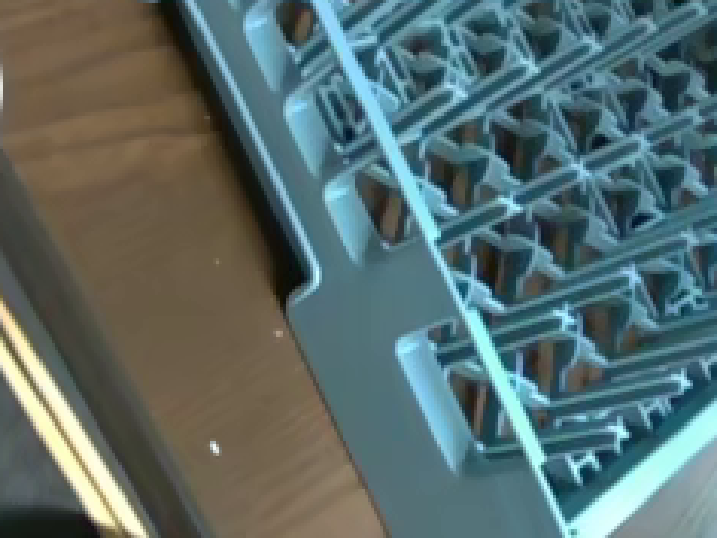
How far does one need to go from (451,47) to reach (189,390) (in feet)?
0.806

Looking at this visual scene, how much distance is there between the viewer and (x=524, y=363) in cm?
51.9

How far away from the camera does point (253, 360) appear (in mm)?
435

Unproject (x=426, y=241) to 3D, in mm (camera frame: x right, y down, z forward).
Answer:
(25, -11, 380)

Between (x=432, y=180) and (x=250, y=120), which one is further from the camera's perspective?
(x=432, y=180)

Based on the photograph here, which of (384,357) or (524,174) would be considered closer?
(384,357)

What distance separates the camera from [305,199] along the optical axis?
41.7 centimetres

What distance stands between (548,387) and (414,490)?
129 millimetres

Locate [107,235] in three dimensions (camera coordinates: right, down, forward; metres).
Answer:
(-0.106, -0.014, 0.411)

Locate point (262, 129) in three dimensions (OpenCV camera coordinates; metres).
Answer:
(-0.042, -0.060, 0.421)

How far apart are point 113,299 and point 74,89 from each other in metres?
0.094

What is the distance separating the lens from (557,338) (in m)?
0.531

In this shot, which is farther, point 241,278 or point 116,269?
point 241,278

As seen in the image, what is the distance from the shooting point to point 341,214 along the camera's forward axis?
0.409m

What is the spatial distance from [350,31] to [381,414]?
7.48 inches

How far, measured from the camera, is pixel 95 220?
410mm

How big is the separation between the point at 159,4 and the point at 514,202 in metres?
0.204

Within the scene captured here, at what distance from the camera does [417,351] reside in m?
0.405

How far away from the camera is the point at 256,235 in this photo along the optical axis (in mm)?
454

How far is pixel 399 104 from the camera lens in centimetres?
49.9

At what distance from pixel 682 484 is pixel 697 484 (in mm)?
13

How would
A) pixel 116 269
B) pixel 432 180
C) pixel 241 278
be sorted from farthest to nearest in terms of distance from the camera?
pixel 432 180 > pixel 241 278 > pixel 116 269

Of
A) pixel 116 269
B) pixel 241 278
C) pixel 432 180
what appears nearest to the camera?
pixel 116 269
